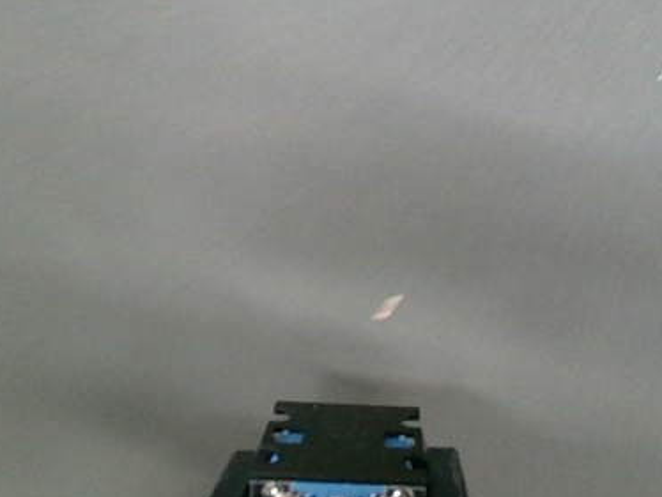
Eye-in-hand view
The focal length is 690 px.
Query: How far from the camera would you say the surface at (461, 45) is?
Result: 6.1 in.
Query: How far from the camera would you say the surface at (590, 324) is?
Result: 6.8 in.
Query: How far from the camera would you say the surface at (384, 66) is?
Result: 6.2 in.
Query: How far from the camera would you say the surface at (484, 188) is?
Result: 6.5 in.
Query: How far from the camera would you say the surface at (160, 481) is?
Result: 8.0 in.
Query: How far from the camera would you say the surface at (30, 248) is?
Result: 7.2 in.
